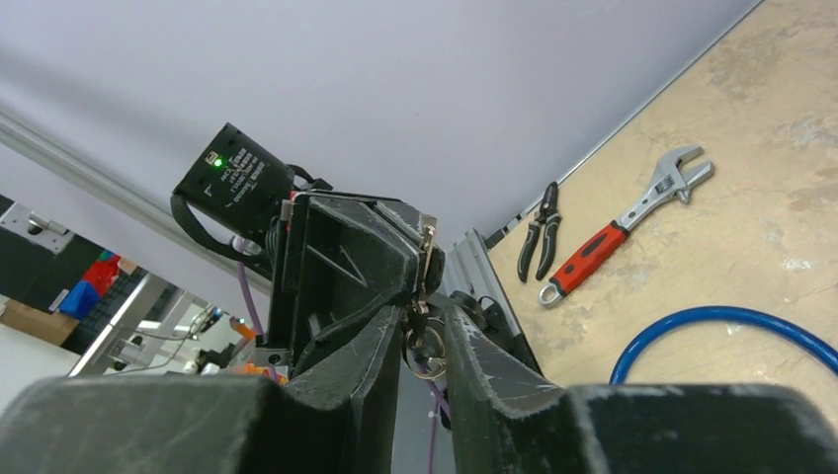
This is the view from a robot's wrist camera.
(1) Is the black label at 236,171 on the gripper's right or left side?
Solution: left
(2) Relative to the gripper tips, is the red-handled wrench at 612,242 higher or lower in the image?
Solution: higher
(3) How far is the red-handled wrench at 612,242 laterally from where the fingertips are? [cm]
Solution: right by 21.9
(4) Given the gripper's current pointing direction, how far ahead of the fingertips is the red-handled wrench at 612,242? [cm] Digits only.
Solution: 26.0
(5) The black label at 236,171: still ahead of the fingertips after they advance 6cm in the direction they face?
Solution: yes
